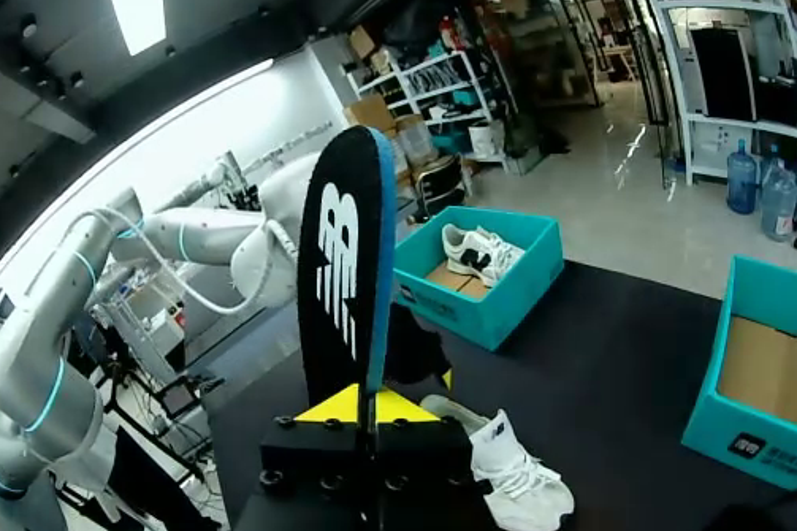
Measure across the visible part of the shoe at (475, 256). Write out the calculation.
Actual span ≈ 11.4 cm
Opposite edges: (468, 273), (486, 232)
Span in pixels = √((486 - 468)² + (273 - 232)²) = 45 px
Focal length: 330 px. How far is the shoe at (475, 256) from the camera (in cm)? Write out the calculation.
Depth = focal length × actual span / span in pixels = 330 × 11.4 / 45 = 83.6 cm
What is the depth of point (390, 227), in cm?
9.9
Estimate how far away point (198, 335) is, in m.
1.40
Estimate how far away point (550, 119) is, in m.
4.10
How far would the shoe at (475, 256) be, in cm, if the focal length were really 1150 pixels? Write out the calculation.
Depth = focal length × actual span / span in pixels = 1150 × 11.4 / 45 = 291.3 cm
